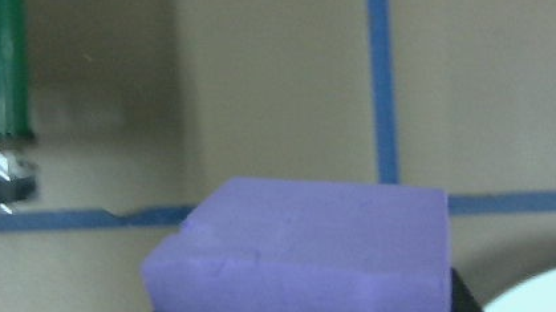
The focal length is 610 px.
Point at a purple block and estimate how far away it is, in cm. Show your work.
Position in the image: (297, 288)
Edges: (147, 288), (449, 288)
Size in pixels = 449 - 147 = 302 px
Real size: about 6.2 cm
Depth = focal length * real size / size in pixels = 610 * 6.2 / 302 = 12.5 cm
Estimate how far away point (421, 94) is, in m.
0.28
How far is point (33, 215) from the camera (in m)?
0.30
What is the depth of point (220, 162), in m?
0.29
